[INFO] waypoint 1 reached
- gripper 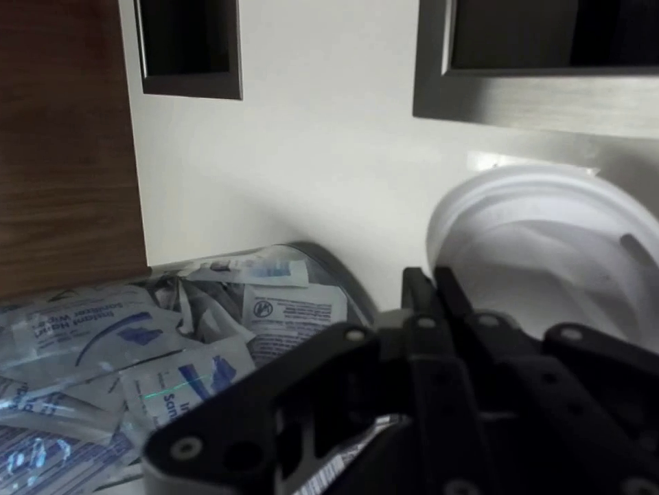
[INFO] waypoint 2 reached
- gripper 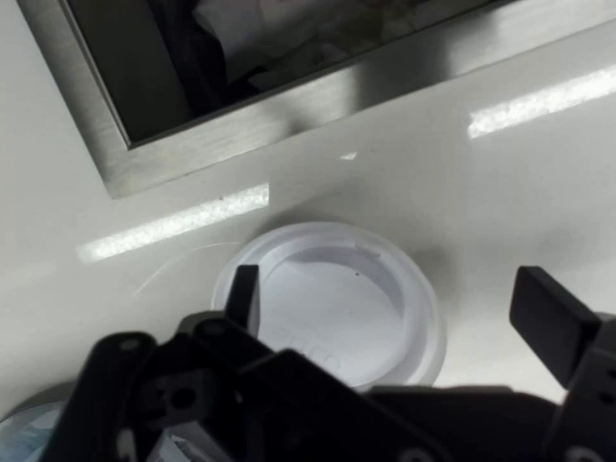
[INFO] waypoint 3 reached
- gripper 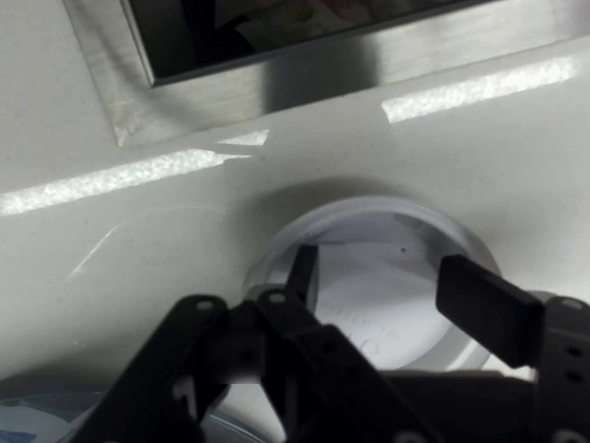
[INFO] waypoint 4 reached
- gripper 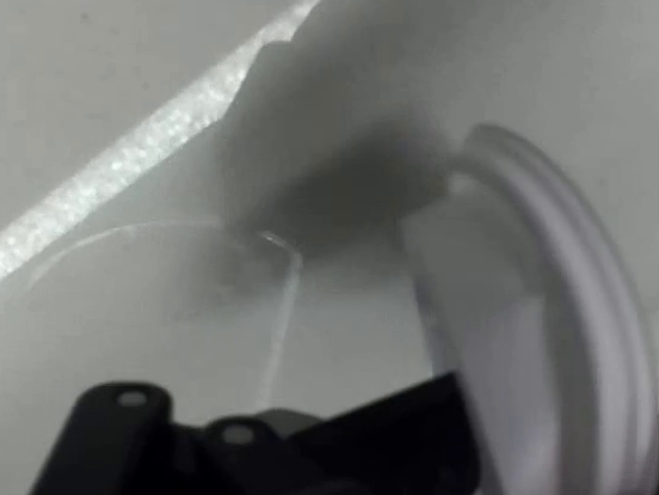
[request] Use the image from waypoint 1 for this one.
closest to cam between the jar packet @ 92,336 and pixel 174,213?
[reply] the jar packet @ 92,336
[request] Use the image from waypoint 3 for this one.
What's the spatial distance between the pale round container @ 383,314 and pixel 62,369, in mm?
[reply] 131 millimeters
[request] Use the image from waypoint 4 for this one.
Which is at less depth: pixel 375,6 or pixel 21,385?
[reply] pixel 375,6
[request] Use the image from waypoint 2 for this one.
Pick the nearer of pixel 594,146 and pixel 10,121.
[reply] pixel 594,146
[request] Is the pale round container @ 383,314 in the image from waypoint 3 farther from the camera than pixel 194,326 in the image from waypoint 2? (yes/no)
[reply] yes
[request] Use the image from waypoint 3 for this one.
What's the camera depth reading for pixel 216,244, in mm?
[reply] 164 millimeters
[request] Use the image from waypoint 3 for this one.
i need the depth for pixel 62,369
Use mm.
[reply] 184 millimeters
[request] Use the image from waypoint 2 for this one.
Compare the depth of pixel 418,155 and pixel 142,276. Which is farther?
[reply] pixel 142,276
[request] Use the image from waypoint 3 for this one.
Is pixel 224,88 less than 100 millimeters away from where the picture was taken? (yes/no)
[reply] no
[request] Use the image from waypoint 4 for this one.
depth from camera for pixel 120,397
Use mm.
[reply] 131 millimeters
